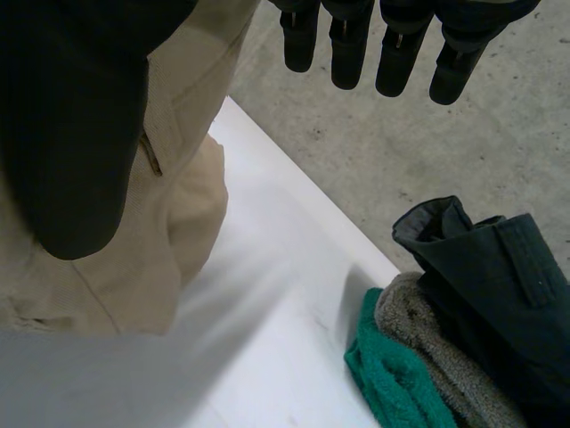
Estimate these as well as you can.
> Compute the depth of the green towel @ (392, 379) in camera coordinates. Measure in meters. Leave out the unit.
0.273
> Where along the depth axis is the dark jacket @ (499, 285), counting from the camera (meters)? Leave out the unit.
0.231
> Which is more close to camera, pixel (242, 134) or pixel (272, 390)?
pixel (272, 390)
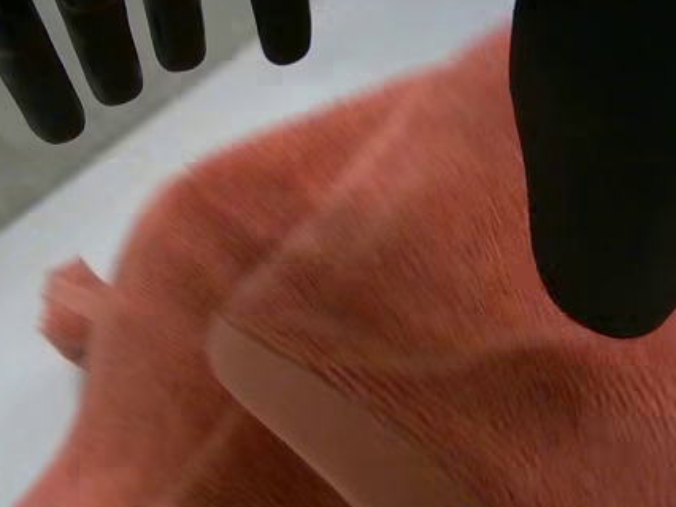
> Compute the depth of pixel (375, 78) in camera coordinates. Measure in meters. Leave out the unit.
0.449
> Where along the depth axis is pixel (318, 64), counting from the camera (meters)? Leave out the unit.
0.539
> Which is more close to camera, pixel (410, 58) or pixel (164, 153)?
pixel (410, 58)
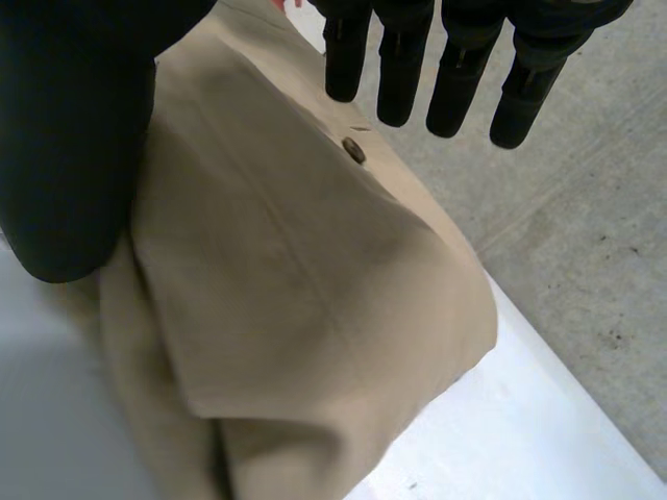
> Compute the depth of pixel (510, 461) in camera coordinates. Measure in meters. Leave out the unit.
0.218
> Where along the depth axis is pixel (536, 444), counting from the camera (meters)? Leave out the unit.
0.263
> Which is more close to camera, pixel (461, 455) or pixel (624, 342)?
pixel (461, 455)
